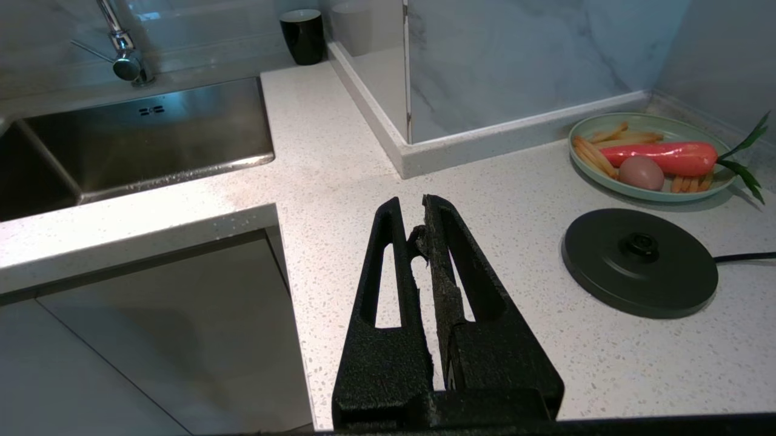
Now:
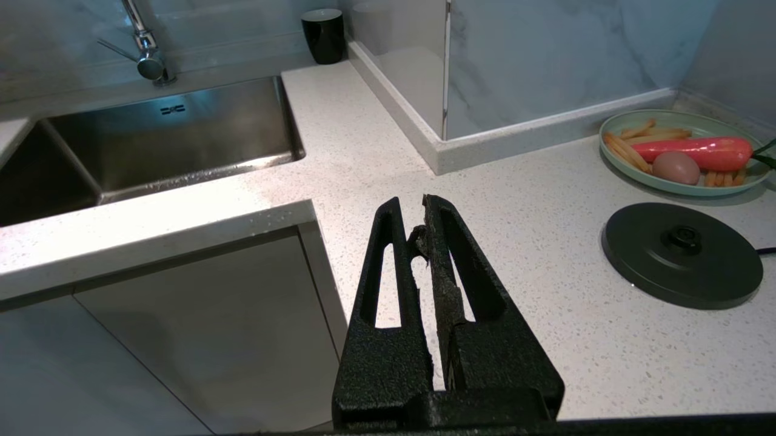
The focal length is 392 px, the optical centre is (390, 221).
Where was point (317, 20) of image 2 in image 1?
[296, 21]
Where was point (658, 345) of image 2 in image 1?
[607, 355]
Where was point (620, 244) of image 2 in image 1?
[578, 251]
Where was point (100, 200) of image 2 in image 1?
[80, 200]
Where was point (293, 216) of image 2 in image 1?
[258, 220]
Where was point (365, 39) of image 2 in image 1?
[342, 40]
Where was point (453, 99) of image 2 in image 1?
[417, 103]
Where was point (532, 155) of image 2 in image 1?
[501, 159]
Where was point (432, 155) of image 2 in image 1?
[398, 159]
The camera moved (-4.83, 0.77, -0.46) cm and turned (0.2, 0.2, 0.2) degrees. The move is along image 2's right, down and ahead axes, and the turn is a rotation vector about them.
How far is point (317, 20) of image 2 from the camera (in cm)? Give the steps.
Match in image 1: (296, 21)
Lens distortion: small
Corrected for the turn = (296, 21) rotated by (-0.2, -0.2, -0.2) degrees = (294, 23)
Disparity in x = 294 - 317 = -23 px
Pixels from centre = 294 - 390 = -96 px
Depth = (focal length * move right - pixels from centre * move ahead) / disparity = (392 * (-4.83) - (-96) * (-0.46)) / (-23) = (-1893.36 - 44.16) / (-23) = -1937.52 / (-23) = 84.2 cm
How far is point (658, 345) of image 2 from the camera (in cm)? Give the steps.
Match in image 1: (607, 355)
Lens distortion: small
Corrected for the turn = (607, 355) rotated by (-0.2, -0.2, -0.2) degrees = (606, 356)
Disparity in x = 606 - 658 = -52 px
Pixels from centre = 606 - 390 = 216 px
Depth = (focal length * move right - pixels from centre * move ahead) / disparity = (392 * (-4.83) - 216 * (-0.46)) / (-52) = (-1893.36 - (-99.36)) / (-52) = -1794 / (-52) = 34.5 cm
